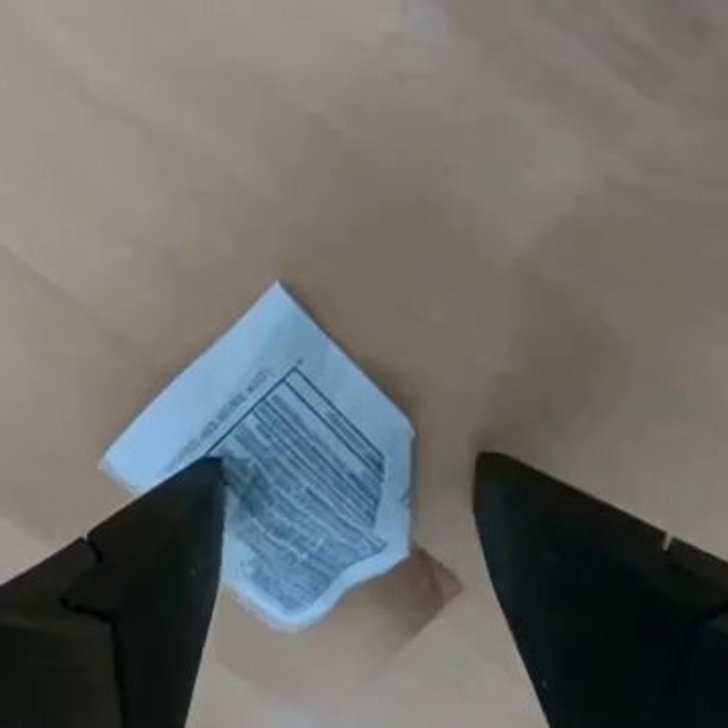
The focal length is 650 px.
### In gripper coordinates, how is the square white packet at [271, 456] offset from the fingertips?
Left by 1.3 cm / up by 0.2 cm / forward by 0.4 cm.

